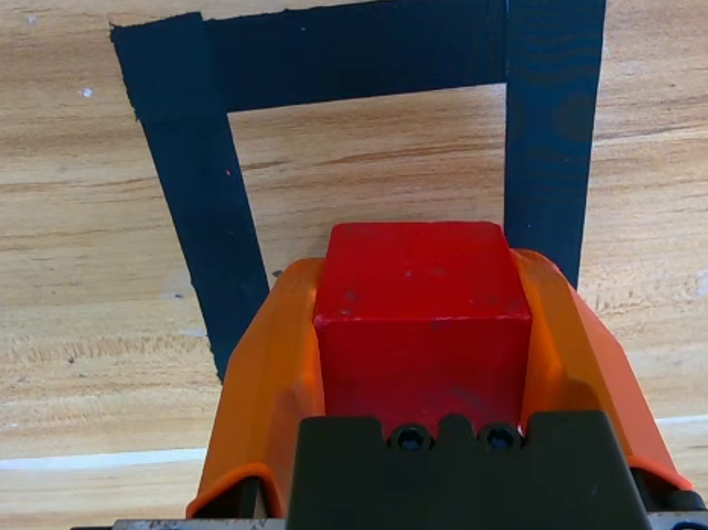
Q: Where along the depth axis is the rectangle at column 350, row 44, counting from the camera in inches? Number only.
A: 4.9
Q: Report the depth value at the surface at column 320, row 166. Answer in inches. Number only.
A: 5.5
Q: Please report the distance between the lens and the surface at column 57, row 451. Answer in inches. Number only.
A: 7.9
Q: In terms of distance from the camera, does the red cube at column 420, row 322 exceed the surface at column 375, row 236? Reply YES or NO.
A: NO.
